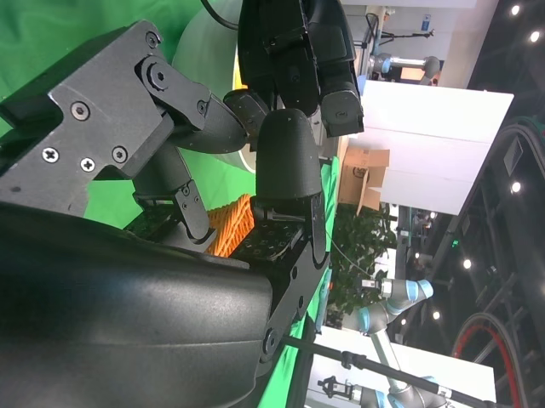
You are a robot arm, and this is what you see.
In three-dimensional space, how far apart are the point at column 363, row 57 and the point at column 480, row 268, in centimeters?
The distance is about 358.7 cm.

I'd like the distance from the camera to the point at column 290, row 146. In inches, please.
Depth: 5.8 in.

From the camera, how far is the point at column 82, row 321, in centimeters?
6.2 cm or so.

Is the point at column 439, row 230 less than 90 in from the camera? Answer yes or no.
no

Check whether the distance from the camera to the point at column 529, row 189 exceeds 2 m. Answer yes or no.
yes

